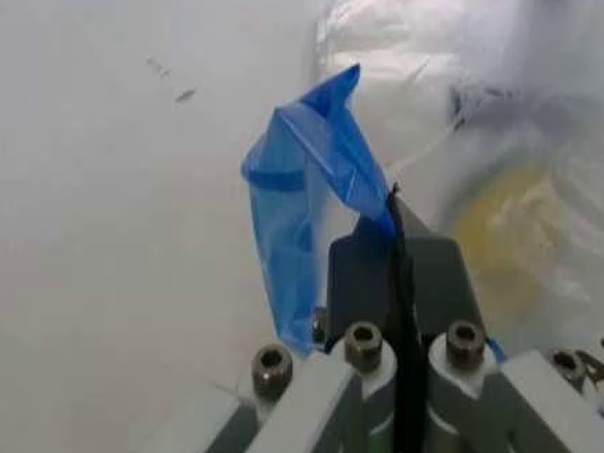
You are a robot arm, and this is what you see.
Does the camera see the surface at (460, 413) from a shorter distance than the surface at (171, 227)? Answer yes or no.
Yes.
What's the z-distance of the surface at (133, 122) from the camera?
0.294 metres.
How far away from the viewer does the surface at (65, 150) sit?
0.290 metres.
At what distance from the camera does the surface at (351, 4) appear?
0.286 metres.
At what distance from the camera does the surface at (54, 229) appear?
0.306 metres.
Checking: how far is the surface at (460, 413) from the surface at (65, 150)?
0.279 metres.
